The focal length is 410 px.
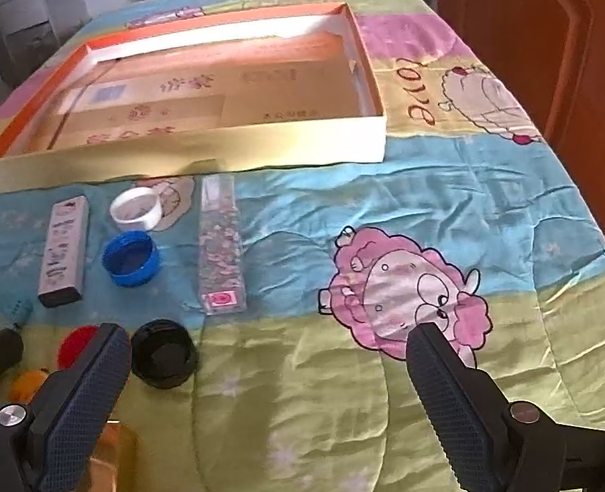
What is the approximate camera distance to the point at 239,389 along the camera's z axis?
0.539 feet

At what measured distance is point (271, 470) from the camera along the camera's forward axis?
14.1 cm

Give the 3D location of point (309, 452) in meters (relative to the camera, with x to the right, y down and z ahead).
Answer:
(0.004, 0.079, 0.145)

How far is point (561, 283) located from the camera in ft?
0.603

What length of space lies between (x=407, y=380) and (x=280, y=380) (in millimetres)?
53

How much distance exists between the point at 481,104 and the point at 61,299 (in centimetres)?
32.0

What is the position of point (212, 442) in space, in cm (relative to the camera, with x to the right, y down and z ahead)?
(-3.4, 7.9, 15.0)

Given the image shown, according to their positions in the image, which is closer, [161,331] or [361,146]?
[161,331]

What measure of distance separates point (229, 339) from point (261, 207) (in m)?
0.082

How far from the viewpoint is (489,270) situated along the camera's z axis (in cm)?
19.4

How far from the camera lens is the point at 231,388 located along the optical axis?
0.165m

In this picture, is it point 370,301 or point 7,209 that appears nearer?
point 370,301

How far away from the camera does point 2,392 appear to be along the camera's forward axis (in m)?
0.162

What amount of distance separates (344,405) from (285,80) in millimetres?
260

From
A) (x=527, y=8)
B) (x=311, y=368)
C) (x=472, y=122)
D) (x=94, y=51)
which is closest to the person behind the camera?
(x=311, y=368)

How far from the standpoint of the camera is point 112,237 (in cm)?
22.3

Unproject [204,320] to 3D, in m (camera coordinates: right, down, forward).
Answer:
(-0.045, 0.035, 0.187)

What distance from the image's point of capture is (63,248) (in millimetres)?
211

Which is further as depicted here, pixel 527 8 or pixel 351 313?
pixel 527 8

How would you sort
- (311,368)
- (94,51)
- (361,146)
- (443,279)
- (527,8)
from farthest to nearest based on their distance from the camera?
(527,8) > (94,51) > (361,146) > (443,279) > (311,368)

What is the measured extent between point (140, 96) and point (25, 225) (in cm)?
15.0

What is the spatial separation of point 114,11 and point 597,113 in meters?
0.807

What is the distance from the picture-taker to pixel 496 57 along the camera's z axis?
74.7 cm
